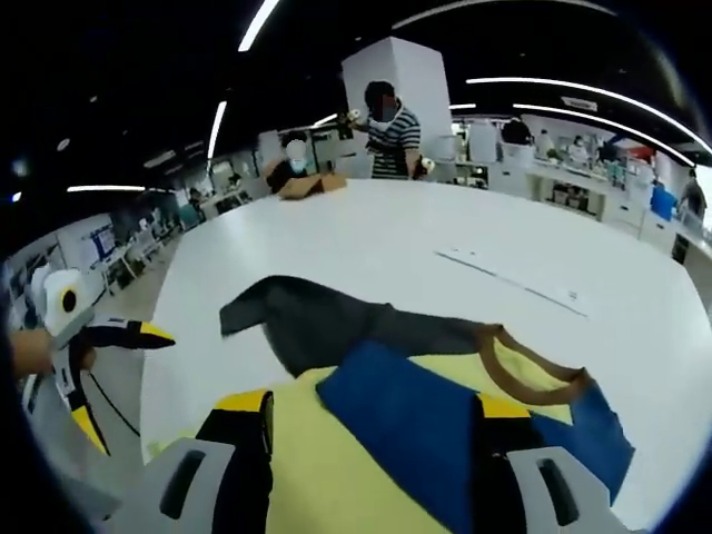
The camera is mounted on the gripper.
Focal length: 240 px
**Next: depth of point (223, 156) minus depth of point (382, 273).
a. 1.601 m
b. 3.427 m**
b

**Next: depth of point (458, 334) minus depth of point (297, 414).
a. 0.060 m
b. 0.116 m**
a

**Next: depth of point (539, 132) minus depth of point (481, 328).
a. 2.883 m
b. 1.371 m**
a

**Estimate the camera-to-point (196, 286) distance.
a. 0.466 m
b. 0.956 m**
a

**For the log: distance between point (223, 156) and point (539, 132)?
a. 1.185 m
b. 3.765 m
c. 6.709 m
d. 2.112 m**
c

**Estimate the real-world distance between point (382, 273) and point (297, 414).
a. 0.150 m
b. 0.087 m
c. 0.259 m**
c

